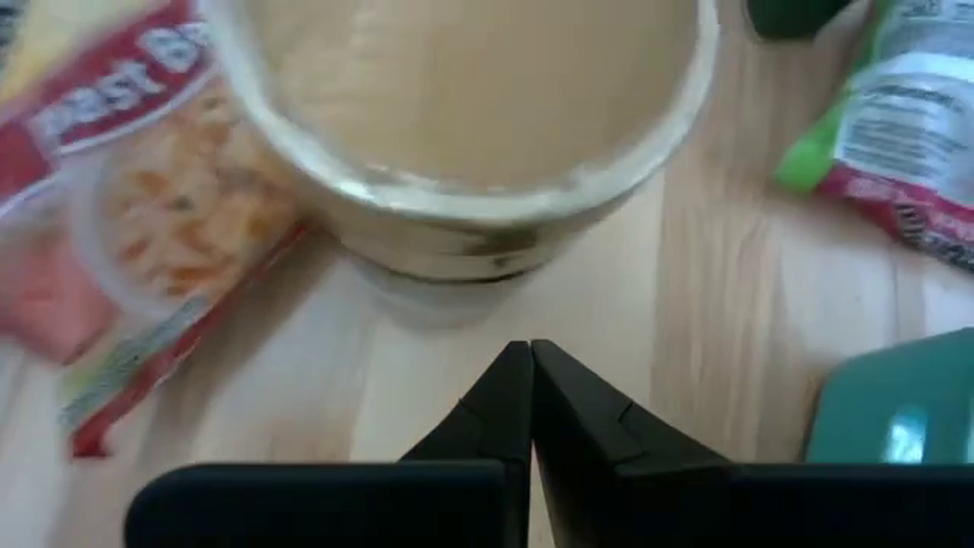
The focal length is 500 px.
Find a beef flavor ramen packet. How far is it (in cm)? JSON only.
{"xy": [149, 215], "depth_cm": 11.0}
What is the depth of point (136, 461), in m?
0.140
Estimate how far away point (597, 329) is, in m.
0.168
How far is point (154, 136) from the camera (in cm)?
10.8
